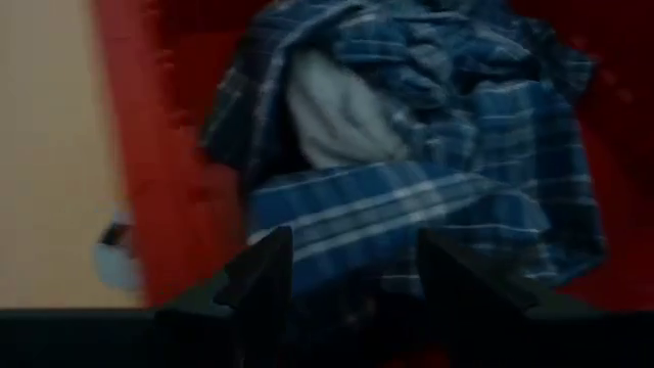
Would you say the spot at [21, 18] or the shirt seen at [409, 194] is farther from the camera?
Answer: the spot at [21, 18]
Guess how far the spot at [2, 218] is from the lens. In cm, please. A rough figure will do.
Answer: 29 cm
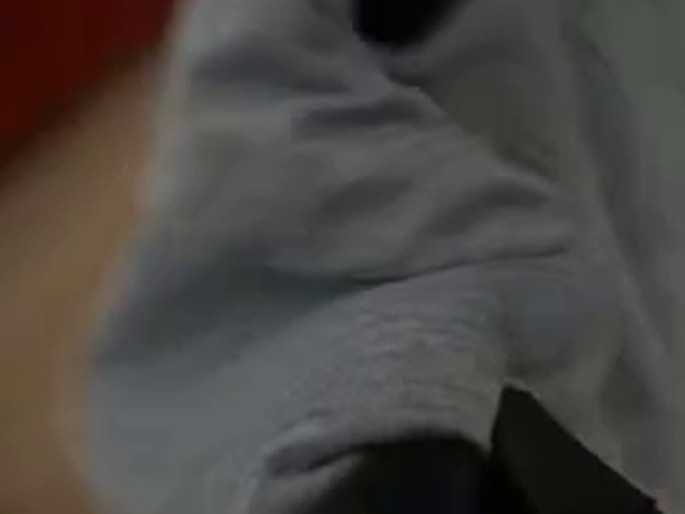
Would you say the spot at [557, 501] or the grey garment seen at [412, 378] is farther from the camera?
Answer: the grey garment seen at [412, 378]
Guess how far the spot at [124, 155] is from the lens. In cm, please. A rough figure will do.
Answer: 43 cm
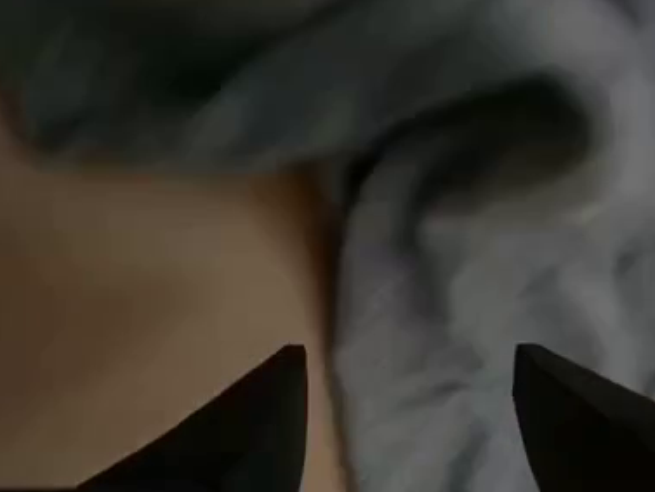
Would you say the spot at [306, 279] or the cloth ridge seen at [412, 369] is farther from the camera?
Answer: the cloth ridge seen at [412, 369]
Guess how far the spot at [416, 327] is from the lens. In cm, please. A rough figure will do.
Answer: 18 cm
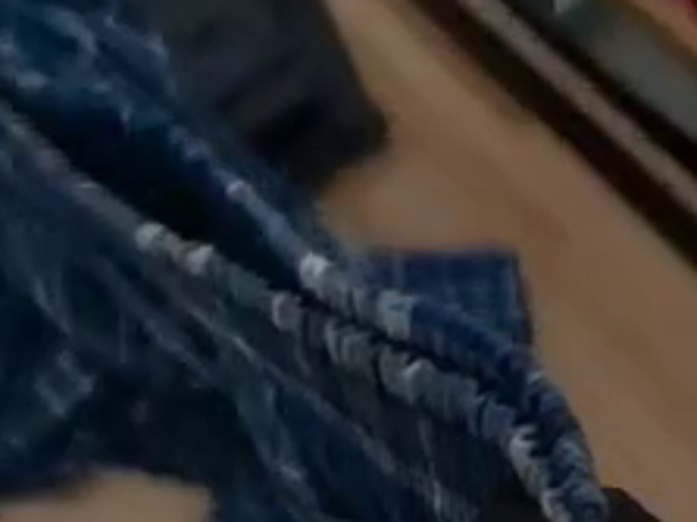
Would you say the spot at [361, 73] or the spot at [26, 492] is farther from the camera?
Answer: the spot at [361, 73]
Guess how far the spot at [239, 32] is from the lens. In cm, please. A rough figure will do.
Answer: 65 cm
